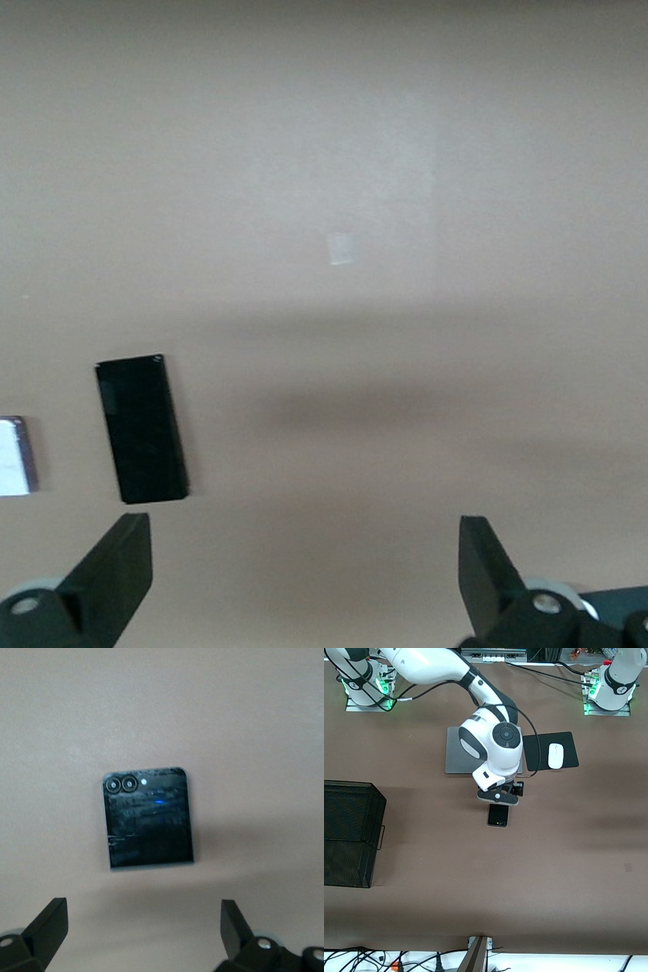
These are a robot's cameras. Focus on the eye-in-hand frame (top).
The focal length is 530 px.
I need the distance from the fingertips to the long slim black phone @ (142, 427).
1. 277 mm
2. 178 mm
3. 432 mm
3. 432 mm
